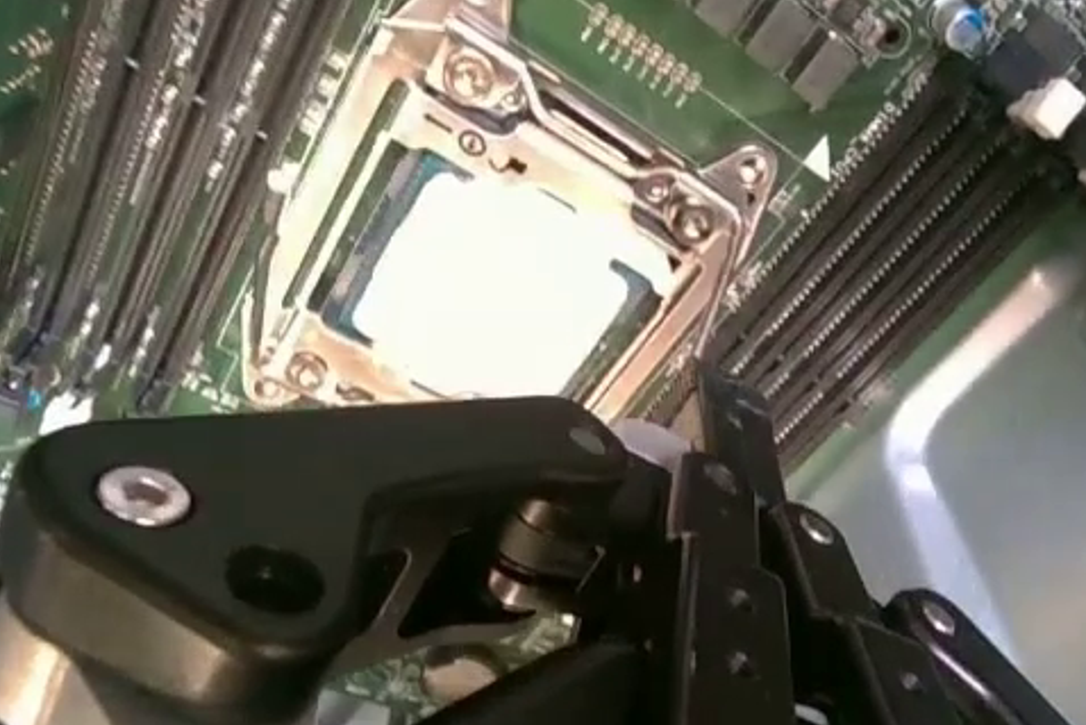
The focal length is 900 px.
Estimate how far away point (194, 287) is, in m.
0.169
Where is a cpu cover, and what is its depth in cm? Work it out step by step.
Position in the image: (705, 192)
Opposite edges: (318, 137), (657, 381)
Span in the image = √((657 − 318)² + (381 − 137)²) = 418 px
Real span ≈ 7.9 cm
Distance from the camera = focal length × real span ÷ span in the image = 900 × 7.9 ÷ 418 = 17.0 cm
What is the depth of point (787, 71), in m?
0.151
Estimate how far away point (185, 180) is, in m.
0.156
